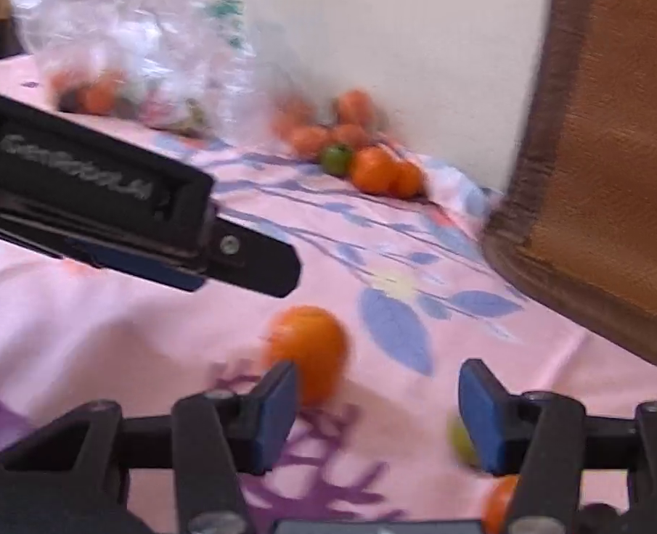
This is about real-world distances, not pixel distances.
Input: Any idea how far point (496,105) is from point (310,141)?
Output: ~17 cm
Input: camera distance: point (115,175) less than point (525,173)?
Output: yes
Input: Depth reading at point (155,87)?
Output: ~45 cm
